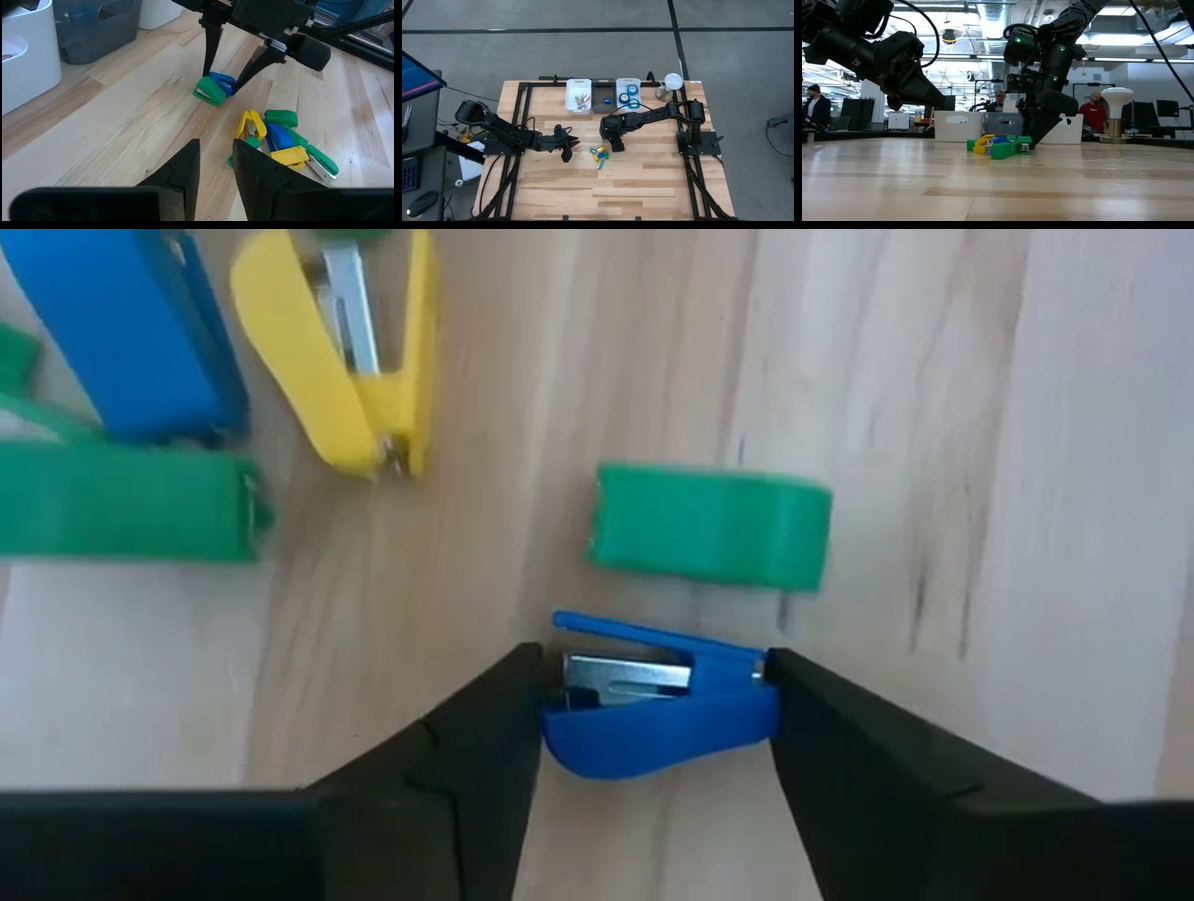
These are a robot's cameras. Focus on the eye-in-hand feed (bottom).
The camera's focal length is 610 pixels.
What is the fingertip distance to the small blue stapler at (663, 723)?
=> Roughly 0.6 inches.
